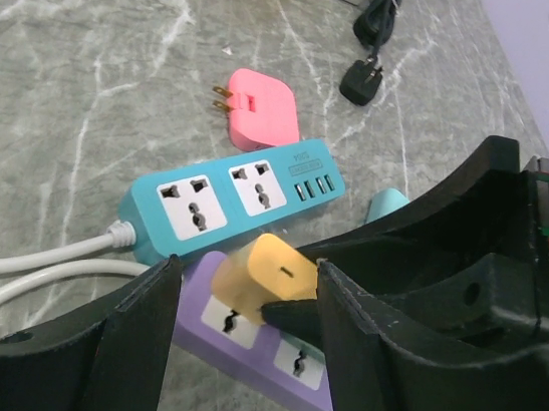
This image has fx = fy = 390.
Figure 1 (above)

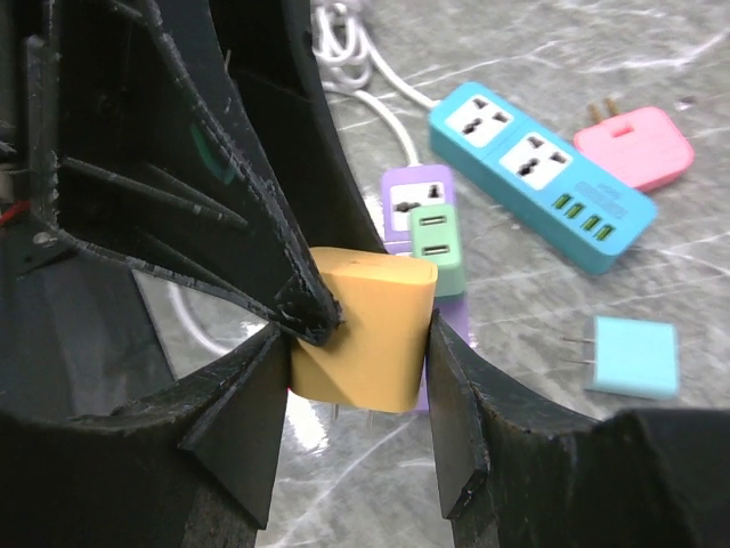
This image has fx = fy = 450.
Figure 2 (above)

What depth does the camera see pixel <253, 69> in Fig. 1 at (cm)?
around 33.9 cm
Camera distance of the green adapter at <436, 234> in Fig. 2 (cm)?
around 23.3 cm
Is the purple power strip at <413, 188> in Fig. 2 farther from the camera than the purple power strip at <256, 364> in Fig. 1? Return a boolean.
true
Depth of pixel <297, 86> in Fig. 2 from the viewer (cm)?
around 13.6 cm
